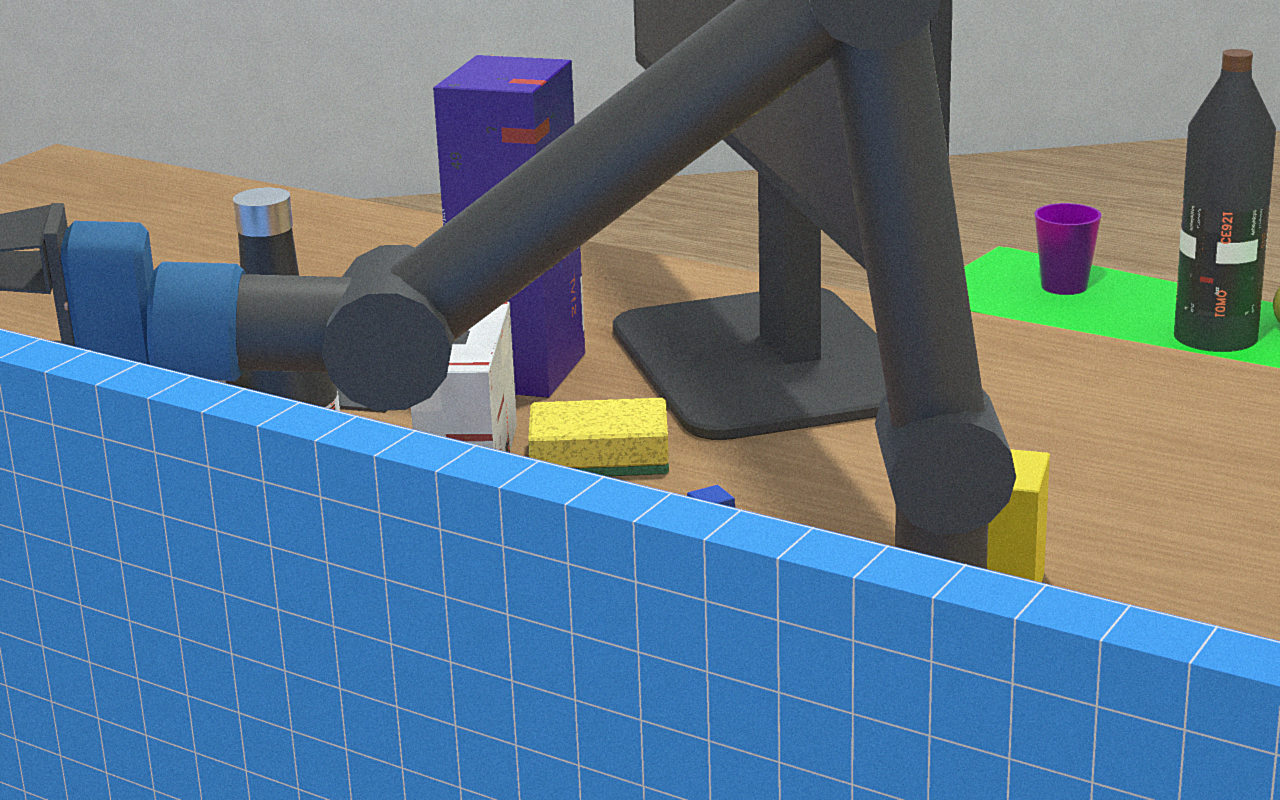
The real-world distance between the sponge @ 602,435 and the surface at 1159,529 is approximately 0.34 meters.
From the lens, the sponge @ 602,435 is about 1.38 meters away.
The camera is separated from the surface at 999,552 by 1.20 meters.
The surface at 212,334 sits 1.02 meters from the camera.
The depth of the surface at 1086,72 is 4.36 meters.
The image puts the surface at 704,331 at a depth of 1.57 meters.
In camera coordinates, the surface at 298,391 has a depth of 1.20 meters.
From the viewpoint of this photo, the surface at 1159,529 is 1.30 meters away.
